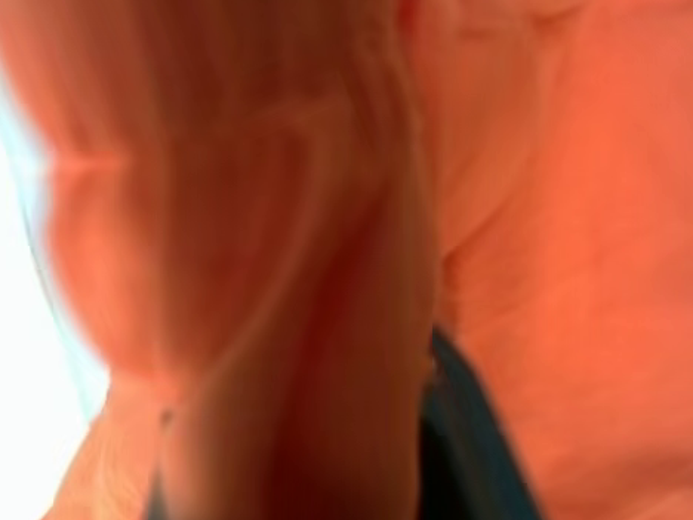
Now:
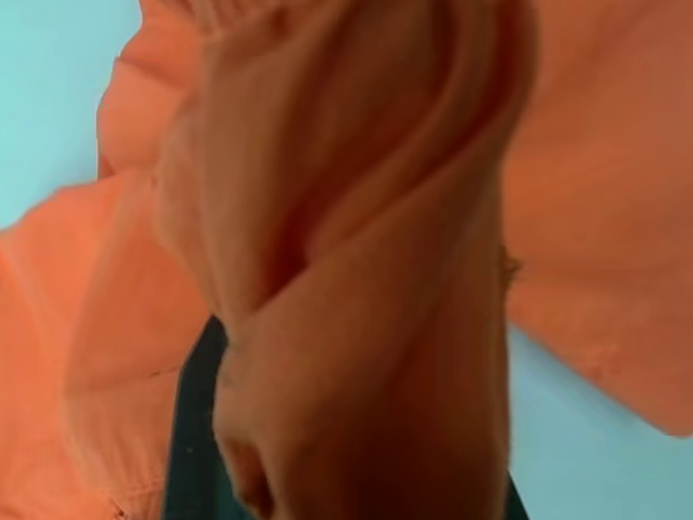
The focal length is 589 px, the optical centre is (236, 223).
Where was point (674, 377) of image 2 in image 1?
out of view
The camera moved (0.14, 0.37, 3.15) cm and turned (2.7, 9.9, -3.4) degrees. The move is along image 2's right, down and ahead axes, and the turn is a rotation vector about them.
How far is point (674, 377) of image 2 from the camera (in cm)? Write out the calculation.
Same point in image 1: out of view, so can't triangulate
Estimated depth ≈ 15.1 cm
